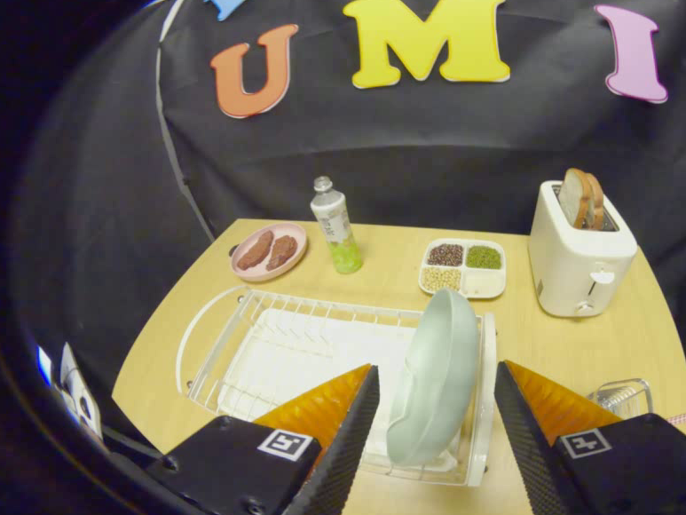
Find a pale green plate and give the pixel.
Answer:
[436,380]

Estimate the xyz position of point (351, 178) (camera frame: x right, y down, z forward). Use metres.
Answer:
(0.013, -0.233, 0.719)

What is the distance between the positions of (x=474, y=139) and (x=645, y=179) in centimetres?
47.4

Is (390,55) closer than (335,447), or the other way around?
(335,447)

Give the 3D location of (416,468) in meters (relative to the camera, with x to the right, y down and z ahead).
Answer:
(0.058, 0.303, 0.255)

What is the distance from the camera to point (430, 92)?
0.50 metres

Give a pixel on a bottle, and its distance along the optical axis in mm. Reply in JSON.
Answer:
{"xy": [336, 225], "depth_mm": 522}

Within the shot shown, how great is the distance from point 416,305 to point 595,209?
35.4 cm

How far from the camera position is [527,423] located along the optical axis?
7.1cm

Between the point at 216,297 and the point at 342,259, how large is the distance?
0.32m

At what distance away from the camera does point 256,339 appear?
498mm

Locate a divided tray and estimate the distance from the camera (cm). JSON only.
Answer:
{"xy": [461, 267], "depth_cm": 52.1}

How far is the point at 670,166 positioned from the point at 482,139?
52.8 cm

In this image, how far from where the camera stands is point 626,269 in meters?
0.25

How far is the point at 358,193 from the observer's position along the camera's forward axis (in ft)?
2.44

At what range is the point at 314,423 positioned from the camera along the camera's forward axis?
0.314ft

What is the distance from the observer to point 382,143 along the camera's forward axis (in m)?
0.62

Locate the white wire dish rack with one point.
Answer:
[263,348]

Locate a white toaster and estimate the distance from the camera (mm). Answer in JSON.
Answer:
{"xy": [579, 265], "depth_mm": 289}

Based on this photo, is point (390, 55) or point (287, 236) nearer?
point (390, 55)

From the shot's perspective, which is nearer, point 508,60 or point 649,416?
point 649,416

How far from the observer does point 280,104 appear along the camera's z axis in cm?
63.8

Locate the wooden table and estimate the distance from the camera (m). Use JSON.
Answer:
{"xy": [574, 348], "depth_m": 0.321}
